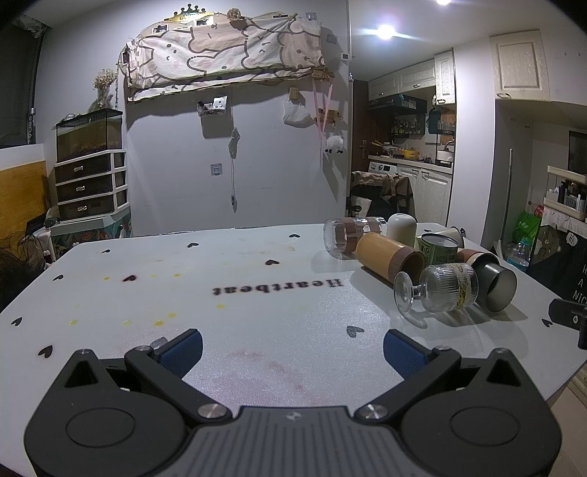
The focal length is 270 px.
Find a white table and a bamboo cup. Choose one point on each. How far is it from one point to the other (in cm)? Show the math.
White table: pixel (257, 305), depth ≈ 38.8 cm
Bamboo cup: pixel (389, 259), depth ≈ 41.6 cm
Offset in the image plane ≈ 21.4 cm
Depth offset = 41.6 - 38.8 = 2.8 cm
Straight-line distance = √(offset in the image plane² + depth offset²) = √(21.4² + 2.8²) = 21.6 cm
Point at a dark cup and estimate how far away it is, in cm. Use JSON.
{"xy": [497, 288], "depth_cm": 33.1}
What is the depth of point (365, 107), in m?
2.925
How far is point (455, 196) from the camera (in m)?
1.741
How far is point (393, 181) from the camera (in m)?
1.400
